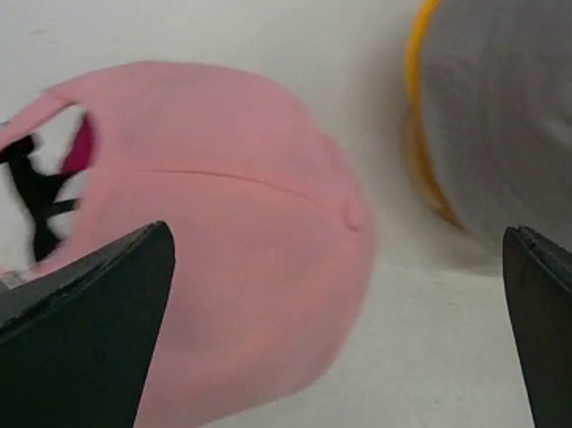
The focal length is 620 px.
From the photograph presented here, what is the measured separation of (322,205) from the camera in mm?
272

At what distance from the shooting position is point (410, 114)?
55.4 centimetres

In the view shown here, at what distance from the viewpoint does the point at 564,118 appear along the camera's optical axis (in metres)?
0.350

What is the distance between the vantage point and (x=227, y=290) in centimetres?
24.6

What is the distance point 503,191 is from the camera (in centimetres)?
43.0

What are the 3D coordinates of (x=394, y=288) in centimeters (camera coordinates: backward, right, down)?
(-52.2, 9.2, 6.3)

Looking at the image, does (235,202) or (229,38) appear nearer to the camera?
(235,202)

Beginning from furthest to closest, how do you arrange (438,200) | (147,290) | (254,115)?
(438,200) → (254,115) → (147,290)

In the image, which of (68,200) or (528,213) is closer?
(68,200)

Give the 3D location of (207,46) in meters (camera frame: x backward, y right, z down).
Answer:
(-0.516, -0.065, -0.140)

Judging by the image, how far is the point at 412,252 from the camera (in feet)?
1.741

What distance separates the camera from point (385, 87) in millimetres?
551

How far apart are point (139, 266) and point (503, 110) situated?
0.318 metres

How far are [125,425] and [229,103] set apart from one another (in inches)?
6.78

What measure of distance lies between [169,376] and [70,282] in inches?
6.09

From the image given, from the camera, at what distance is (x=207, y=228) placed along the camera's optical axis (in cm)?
24.0

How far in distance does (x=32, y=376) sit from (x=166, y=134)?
175mm

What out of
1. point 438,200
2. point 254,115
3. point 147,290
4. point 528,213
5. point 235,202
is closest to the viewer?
point 147,290

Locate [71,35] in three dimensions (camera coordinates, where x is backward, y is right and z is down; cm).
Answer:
(-49.0, -16.5, -13.9)

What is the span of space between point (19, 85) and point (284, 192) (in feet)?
1.003

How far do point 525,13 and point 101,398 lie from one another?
0.360 metres

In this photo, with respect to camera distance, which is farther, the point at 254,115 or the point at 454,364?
the point at 454,364

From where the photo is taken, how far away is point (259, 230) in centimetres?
24.7
